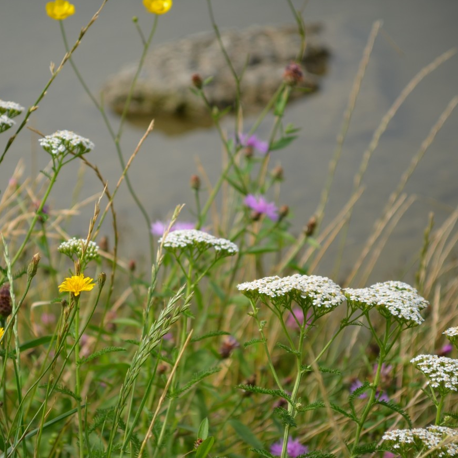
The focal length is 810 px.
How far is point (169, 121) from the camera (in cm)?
156.2
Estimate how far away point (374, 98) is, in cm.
149.8
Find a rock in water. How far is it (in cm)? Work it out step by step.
Location: (209, 62)
Edges: (103, 95), (326, 50)
Span in pixels = √((326 − 103)² + (95 − 50)²) = 227 px
Actual span ≈ 45.6 cm
Distance from the camera = focal length × actual span ÷ span in pixels = 810 × 45.6 ÷ 227 = 162.7 cm
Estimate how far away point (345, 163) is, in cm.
135.7
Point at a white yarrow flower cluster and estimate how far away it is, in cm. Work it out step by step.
Location: (297, 291)
Edges: (236, 285), (343, 296)
Span in pixels = √((343 − 236)² + (296 − 285)²) = 108 px
Actual span ≈ 6.7 cm
Distance from the camera = focal length × actual span ÷ span in pixels = 810 × 6.7 ÷ 108 = 50.2 cm
